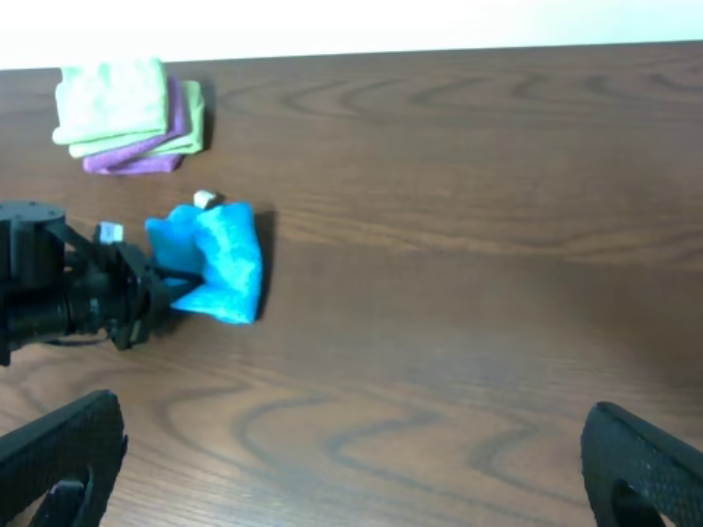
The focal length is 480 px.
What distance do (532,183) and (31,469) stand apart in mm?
564

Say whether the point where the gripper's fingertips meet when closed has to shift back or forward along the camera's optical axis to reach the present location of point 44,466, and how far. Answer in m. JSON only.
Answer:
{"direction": "back", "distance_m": 0.023}

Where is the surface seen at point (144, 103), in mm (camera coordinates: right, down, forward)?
(-283, -219, 644)

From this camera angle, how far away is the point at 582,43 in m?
0.661

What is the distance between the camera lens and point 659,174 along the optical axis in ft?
1.735

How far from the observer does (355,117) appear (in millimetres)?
669

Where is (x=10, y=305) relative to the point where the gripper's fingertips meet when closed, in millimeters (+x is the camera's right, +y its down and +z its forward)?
(-280, 0, 292)

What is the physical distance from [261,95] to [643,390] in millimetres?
630

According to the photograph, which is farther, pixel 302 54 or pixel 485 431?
pixel 302 54

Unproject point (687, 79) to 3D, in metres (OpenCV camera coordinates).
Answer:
(0.419, -0.229, 0.587)

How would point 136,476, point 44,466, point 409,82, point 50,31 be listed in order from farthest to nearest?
point 50,31 → point 409,82 → point 136,476 → point 44,466

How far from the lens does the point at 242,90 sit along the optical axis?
750mm

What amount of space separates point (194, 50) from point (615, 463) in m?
0.897

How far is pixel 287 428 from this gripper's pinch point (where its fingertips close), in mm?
401

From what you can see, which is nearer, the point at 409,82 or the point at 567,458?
the point at 567,458

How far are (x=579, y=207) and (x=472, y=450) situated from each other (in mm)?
291

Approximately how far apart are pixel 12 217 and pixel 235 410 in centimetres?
26.7

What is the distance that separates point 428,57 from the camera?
2.304 feet

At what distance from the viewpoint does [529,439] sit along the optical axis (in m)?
0.422

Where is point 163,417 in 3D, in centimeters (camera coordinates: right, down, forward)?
(-19.9, 16.3, 50.1)

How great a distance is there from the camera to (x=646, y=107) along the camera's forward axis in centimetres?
57.8

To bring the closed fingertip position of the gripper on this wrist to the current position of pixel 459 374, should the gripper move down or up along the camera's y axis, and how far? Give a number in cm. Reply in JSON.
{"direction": "down", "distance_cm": 7.3}

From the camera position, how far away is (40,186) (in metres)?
0.731

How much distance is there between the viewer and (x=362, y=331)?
505 millimetres

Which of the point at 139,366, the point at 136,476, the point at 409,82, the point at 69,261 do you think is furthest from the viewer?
the point at 409,82

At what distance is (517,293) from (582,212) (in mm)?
124

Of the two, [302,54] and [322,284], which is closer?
[322,284]
